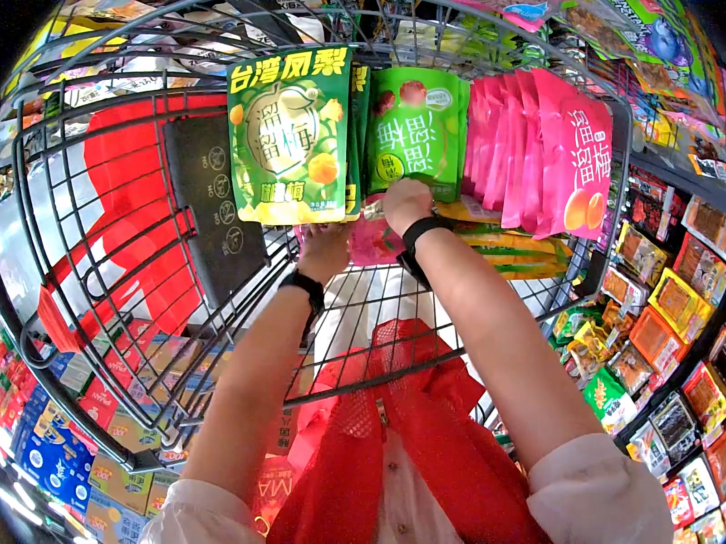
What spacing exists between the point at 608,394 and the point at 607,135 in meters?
1.14

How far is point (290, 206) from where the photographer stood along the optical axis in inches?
13.47

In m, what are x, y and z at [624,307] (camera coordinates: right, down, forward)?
(1.077, 0.123, 0.766)

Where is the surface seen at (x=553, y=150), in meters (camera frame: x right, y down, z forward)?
(0.232, -0.156, 0.263)

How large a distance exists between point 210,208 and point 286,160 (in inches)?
4.62

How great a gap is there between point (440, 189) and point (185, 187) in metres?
0.41

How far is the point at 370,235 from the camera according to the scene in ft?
1.76

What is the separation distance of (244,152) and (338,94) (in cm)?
14.9

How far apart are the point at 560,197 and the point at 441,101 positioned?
25.7 cm

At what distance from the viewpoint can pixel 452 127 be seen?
422 millimetres

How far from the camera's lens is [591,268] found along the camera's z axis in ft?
1.24

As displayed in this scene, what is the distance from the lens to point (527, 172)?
1.034 feet

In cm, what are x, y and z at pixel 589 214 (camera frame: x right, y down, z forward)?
(31.7, -8.9, 29.4)

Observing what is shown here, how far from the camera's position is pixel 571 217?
11.49 inches

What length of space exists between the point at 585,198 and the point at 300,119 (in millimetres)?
386

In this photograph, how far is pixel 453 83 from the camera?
0.40 m

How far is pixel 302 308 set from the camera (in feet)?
1.10

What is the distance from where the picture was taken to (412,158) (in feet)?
1.48
